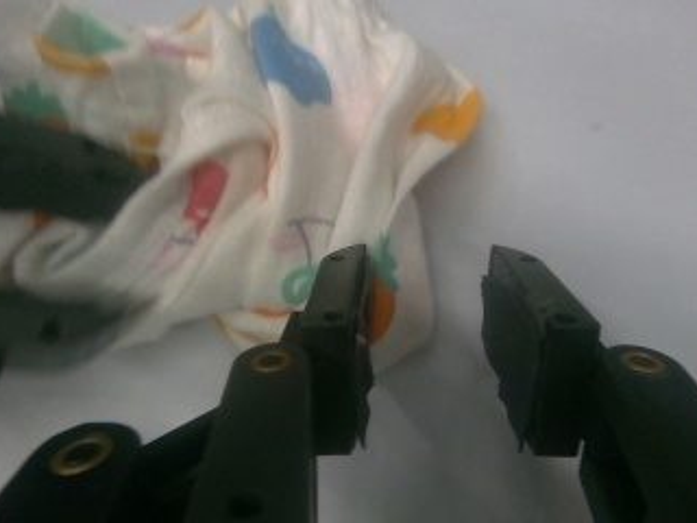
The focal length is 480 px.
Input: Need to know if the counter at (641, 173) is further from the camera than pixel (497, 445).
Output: yes
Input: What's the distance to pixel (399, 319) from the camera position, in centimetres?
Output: 9.2 cm
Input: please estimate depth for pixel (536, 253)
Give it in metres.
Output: 0.121 m
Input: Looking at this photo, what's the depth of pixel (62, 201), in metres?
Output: 0.106 m
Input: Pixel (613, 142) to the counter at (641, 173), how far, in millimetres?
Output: 13 mm
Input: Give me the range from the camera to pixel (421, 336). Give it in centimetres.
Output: 11.1 cm
